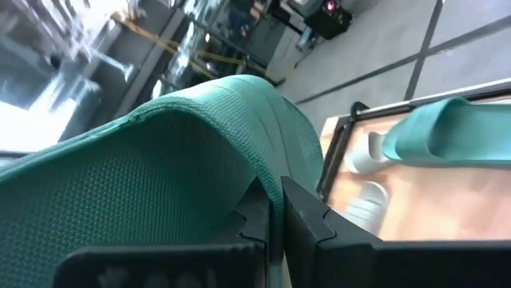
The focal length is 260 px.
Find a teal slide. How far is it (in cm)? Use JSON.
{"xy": [453, 134], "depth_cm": 37.4}
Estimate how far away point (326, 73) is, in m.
3.404
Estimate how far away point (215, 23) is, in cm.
496.1
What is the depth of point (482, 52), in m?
1.573
